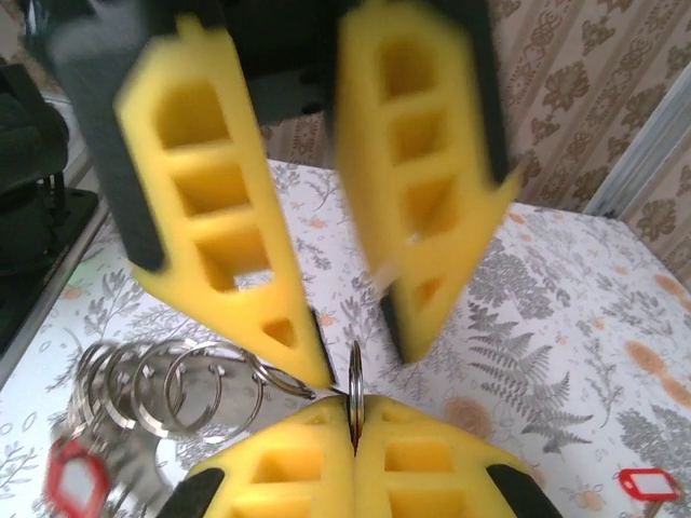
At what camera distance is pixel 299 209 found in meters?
0.486

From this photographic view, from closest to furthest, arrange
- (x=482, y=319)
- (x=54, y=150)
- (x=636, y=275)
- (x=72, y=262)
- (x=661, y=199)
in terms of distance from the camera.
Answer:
(x=54, y=150) < (x=72, y=262) < (x=482, y=319) < (x=636, y=275) < (x=661, y=199)

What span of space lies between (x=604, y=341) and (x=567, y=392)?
102mm

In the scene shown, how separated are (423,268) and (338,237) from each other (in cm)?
38.7

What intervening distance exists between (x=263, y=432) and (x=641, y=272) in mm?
635

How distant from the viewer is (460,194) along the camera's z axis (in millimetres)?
77

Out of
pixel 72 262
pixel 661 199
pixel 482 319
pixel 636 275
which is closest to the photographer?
pixel 72 262

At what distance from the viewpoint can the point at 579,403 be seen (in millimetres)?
365

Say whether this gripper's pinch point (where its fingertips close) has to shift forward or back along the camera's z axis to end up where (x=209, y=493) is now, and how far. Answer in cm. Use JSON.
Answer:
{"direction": "back", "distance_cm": 3.6}

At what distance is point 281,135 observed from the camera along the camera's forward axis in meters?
0.622

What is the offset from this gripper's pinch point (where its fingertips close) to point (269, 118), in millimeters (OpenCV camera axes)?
(-24, -77, 30)

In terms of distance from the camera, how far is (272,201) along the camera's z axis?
71 millimetres

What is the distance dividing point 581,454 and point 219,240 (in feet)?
1.183

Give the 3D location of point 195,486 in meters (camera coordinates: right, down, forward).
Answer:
(-0.021, 0.032, 0.059)

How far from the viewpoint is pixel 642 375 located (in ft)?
1.345

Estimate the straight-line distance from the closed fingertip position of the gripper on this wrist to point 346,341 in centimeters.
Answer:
26.6

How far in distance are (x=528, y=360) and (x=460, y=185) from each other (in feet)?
1.188

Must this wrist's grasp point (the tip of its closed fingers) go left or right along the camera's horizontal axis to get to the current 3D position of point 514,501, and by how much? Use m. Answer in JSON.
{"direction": "right", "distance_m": 0.020}

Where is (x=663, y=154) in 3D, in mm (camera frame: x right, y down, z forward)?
(492, -162, 651)

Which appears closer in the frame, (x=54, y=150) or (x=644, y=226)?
(x=54, y=150)

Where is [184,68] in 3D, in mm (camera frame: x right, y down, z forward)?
(-26, -30, 66)

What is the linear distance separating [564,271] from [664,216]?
26.9 centimetres

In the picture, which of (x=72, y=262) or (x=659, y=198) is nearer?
(x=72, y=262)

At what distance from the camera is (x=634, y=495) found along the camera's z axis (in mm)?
307

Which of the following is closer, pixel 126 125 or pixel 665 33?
pixel 126 125

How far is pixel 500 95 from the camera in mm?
74

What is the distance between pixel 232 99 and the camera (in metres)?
0.067
